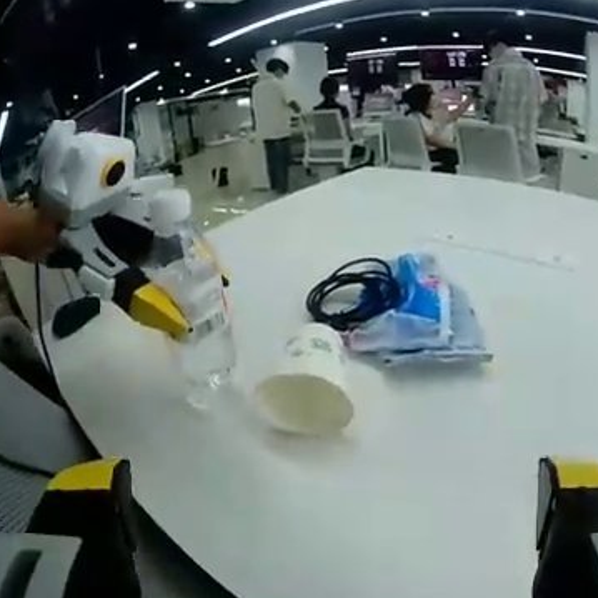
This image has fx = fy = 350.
### open gripper how much for the paper cup (mm)? A rough figure will do.
Roughly 65 mm.

